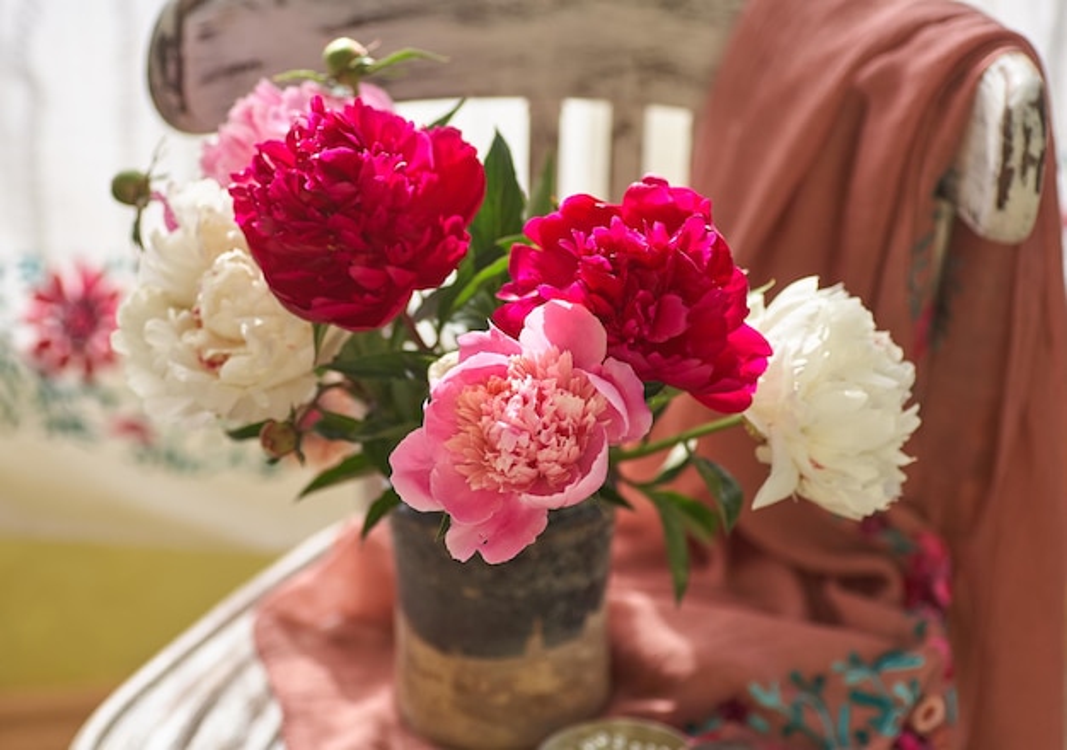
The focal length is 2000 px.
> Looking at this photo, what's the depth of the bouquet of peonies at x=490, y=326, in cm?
95.4 centimeters
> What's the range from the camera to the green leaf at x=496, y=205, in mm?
1106 millimeters
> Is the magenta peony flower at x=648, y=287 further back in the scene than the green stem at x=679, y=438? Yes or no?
no
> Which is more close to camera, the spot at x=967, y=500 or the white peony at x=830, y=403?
the white peony at x=830, y=403
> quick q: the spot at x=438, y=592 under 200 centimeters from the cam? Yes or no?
yes
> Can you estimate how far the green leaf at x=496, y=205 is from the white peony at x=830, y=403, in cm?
23.5 centimeters
